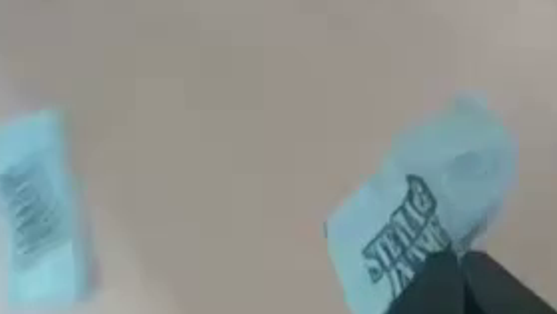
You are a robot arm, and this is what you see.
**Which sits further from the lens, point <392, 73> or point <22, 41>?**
point <22, 41>

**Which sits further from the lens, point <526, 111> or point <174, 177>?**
point <174, 177>

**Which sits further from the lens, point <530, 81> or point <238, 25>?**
point <238, 25>

